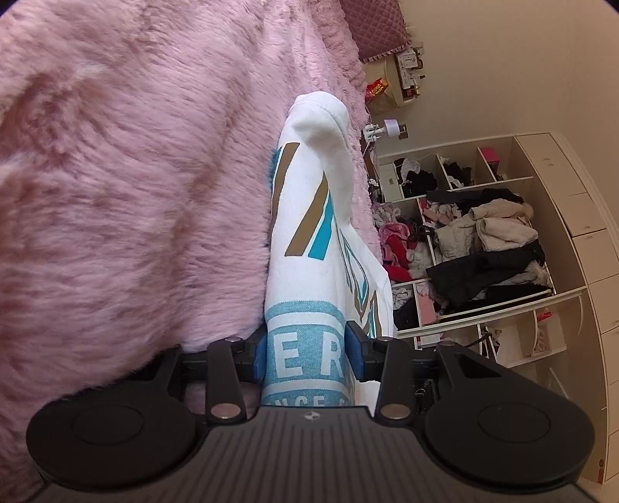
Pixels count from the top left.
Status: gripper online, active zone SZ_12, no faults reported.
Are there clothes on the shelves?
Yes, there are
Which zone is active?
The active zone is SZ_12.
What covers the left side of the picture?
A fluffy pink blanket
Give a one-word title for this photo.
Bedroom
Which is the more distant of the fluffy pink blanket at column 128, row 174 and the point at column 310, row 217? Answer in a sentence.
The point at column 310, row 217 is more distant.
